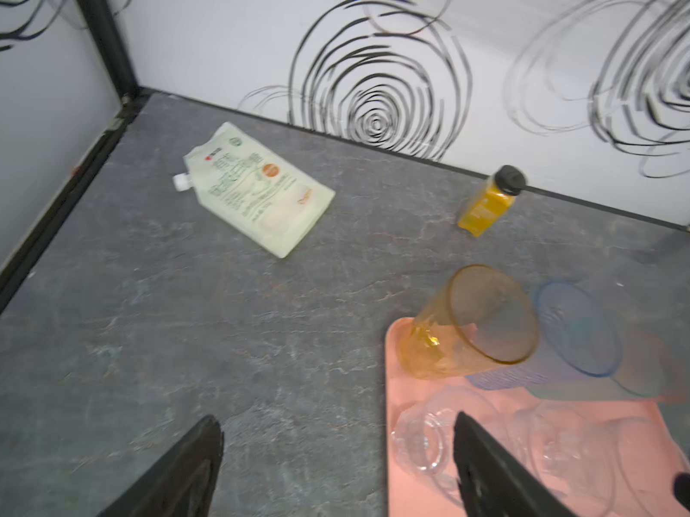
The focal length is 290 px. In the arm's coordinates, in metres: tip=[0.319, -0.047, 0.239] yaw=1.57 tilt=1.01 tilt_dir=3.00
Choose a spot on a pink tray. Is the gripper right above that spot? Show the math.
Pink tray: pixel (414, 499)
Spot straight below the gripper: (283, 441)
Gap right in the picture: about 0.132 m
Gap up in the picture: about -0.048 m
Picture right, in the arm's axes = (cos(yaw), sin(yaw)) = (cos(1.57), sin(1.57)) = (0.001, 1.000)
Picture up, in the arm's axes = (-sin(yaw), cos(yaw)) = (-1.000, 0.001)
Move = gap right * picture right + gap up * picture up = 0.132 * (0.001, 1.000) + (-0.048) * (-1.000, 0.001) = (0.048, 0.132) m
Target = tip + move = (0.319, -0.047) + (0.048, 0.132) = (0.367, 0.085) m
Distance to move = sqrt(0.048^2 + 0.132^2) = 0.140 m
Lined up (within 0.02 m)? 0.140 >= 0.02, so no
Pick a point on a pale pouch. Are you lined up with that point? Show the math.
Pale pouch: pixel (255, 191)
Spot straight below the gripper: (283, 441)
Gap right in the picture: about -0.066 m
Gap up in the picture: about 0.289 m
Picture right, in the arm's axes = (cos(yaw), sin(yaw)) = (cos(1.57), sin(1.57)) = (0.001, 1.000)
Picture up, in the arm's axes = (-sin(yaw), cos(yaw)) = (-1.000, 0.001)
Move = gap right * picture right + gap up * picture up = -0.066 * (0.001, 1.000) + 0.289 * (-1.000, 0.001) = (-0.289, -0.066) m
Target = tip + move = (0.319, -0.047) + (-0.289, -0.066) = (0.030, -0.113) m
Distance to move = sqrt((-0.289)^2 + (-0.066)^2) = 0.296 m
Lined up (within 0.02 m)? 0.296 >= 0.02, so no
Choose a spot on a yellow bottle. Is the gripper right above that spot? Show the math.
Yellow bottle: pixel (500, 191)
Spot straight below the gripper: (283, 441)
Gap right in the picture: about 0.267 m
Gap up in the picture: about 0.281 m
Picture right, in the arm's axes = (cos(yaw), sin(yaw)) = (cos(1.57), sin(1.57)) = (0.001, 1.000)
Picture up, in the arm's axes = (-sin(yaw), cos(yaw)) = (-1.000, 0.001)
Move = gap right * picture right + gap up * picture up = 0.267 * (0.001, 1.000) + 0.281 * (-1.000, 0.001) = (-0.281, 0.267) m
Target = tip + move = (0.319, -0.047) + (-0.281, 0.267) = (0.038, 0.220) m
Distance to move = sqrt((-0.281)^2 + 0.267^2) = 0.388 m
Lined up (within 0.02 m)? 0.388 >= 0.02, so no
